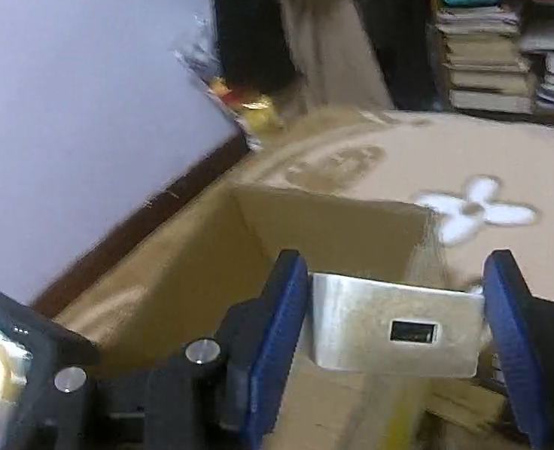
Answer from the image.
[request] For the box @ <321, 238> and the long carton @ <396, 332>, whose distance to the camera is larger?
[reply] box
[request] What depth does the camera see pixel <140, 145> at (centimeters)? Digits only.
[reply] 123
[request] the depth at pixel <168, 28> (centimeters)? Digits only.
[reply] 115
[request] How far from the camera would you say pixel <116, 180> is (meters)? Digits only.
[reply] 1.21
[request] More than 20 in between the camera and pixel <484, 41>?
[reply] Yes.
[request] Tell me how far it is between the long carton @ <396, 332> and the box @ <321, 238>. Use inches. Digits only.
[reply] 7
